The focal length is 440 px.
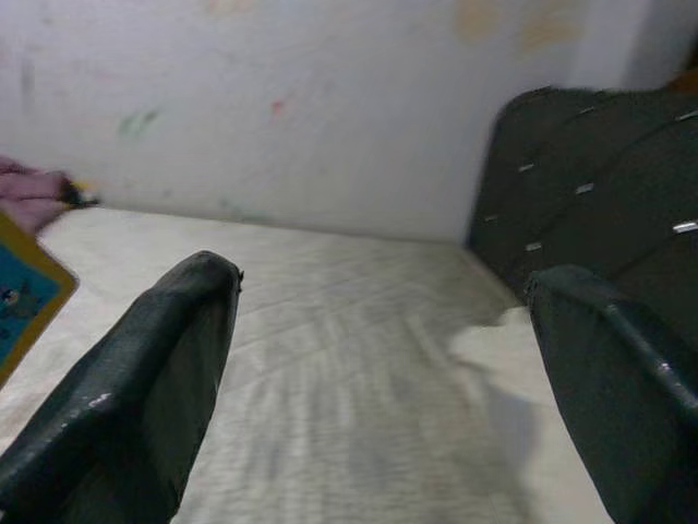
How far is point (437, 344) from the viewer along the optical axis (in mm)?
968

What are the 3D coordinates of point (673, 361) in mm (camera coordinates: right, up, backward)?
(45, -15, -63)

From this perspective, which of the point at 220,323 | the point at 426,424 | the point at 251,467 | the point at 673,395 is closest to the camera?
the point at 673,395

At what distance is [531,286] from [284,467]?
1.939ft

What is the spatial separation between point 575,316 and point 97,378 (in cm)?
7.8

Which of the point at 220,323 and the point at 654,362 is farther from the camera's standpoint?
the point at 220,323

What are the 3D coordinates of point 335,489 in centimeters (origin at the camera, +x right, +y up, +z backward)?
(-2.0, -30.7, -58.6)

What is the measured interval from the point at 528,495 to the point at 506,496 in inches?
3.23

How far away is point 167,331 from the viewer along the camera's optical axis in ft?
0.22

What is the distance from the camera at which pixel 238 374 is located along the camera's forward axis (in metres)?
0.77

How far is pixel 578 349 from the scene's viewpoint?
81 millimetres

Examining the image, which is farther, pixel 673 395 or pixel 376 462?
pixel 376 462

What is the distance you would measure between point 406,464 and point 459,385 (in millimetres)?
224

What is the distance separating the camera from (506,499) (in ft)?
2.04

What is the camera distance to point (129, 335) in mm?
64

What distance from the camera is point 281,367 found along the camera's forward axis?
80.9cm

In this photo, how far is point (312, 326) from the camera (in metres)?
0.95
